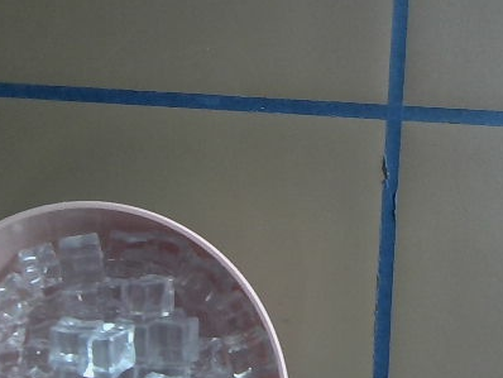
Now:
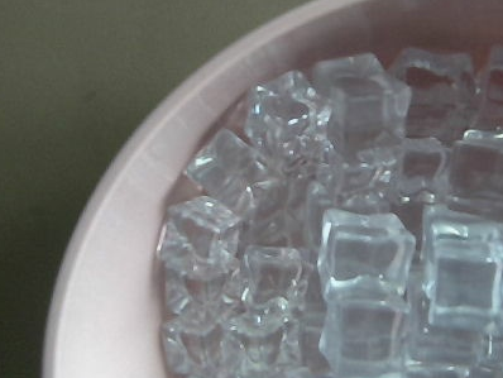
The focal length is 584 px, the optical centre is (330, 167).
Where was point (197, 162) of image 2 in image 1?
out of view
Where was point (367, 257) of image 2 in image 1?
[75, 342]
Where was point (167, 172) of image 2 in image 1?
out of view
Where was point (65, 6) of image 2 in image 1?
out of view
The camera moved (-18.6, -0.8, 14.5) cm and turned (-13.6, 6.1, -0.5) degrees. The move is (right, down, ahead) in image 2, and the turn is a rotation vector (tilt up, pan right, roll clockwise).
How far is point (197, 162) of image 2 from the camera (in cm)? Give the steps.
Same point in image 1: out of view, so can't triangulate
Estimated depth ~ 17.2 cm
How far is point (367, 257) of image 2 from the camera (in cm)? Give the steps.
Same point in image 1: (75, 342)
Lens distortion: small
Without the rotation = (75, 342) rotated by (13.6, -6.1, 0.5) degrees = (9, 201)
Disparity in x = 9 - 367 = -358 px
Pixels from centre = 9 - 330 = -321 px
Depth = (focal length * move right - pixels from centre * move ahead) / disparity = (584 * (-18.6) - (-321) * 14.5) / (-358) = (-10862.4 - (-4654.5)) / (-358) = -6207.9 / (-358) = 17.3 cm
